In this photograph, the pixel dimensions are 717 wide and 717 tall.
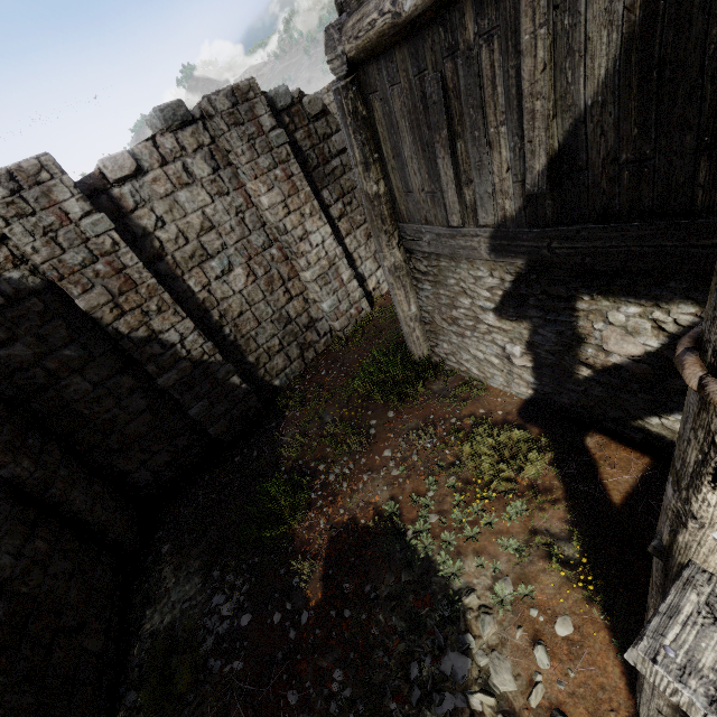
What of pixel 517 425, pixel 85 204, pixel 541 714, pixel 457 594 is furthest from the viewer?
pixel 85 204

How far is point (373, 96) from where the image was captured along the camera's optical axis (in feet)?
15.3

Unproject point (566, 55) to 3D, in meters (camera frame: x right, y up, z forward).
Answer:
(1.58, 2.30, 2.72)

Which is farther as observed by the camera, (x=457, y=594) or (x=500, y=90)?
(x=457, y=594)

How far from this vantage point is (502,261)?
169 inches

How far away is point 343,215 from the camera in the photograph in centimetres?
1014

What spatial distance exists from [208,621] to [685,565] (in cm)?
593

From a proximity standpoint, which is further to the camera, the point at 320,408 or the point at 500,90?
the point at 320,408

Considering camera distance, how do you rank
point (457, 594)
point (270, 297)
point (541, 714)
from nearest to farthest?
point (541, 714) < point (457, 594) < point (270, 297)

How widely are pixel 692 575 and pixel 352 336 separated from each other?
9024mm

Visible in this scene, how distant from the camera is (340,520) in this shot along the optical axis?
220 inches

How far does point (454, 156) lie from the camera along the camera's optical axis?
4066 millimetres

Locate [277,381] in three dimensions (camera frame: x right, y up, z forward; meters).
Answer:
(-2.18, -0.62, 9.62)

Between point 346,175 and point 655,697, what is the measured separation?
1084 centimetres

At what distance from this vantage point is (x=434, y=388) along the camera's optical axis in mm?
6926

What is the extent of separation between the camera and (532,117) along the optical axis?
3.09 m

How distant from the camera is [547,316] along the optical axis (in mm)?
4289

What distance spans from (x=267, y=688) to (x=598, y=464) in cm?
476

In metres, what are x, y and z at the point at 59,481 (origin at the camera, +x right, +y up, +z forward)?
(-5.11, -2.10, 6.14)

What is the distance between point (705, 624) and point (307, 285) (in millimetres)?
9248

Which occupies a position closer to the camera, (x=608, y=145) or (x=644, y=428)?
(x=608, y=145)

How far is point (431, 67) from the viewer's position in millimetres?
3713

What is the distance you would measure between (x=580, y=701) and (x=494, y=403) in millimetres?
3633
